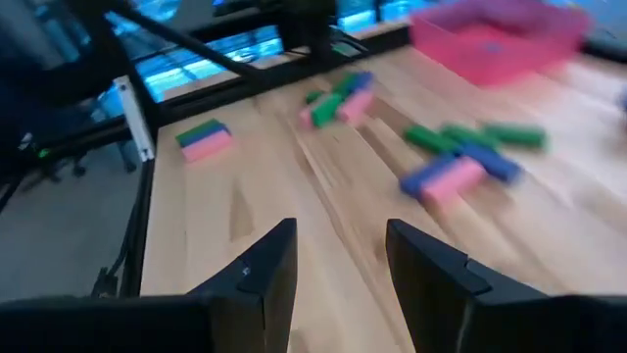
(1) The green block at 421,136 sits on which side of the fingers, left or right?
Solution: For the green block at 421,136, it's right.
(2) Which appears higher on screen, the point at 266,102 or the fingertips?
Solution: The point at 266,102 is higher in the photo.
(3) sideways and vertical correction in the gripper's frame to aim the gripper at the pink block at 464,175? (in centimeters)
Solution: The alignment correction needed for the pink block at 464,175 in the tool frame is 15.0 cm right and 6.8 cm down.
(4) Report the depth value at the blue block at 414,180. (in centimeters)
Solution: 36.2 cm.
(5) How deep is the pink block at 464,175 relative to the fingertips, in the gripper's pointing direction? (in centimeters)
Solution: 23.9 cm more.
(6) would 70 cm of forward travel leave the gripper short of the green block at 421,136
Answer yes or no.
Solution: No.
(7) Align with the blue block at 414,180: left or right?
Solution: Hmm, right.
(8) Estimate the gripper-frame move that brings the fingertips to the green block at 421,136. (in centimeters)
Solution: You'd move 12.1 cm right, 4.3 cm down and 31.7 cm forward.
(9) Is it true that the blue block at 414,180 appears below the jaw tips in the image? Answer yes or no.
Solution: No.
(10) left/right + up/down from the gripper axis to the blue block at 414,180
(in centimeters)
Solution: To line the gripper up with the blue block at 414,180 in its own frame, it should move 9.5 cm right and 7.6 cm down.
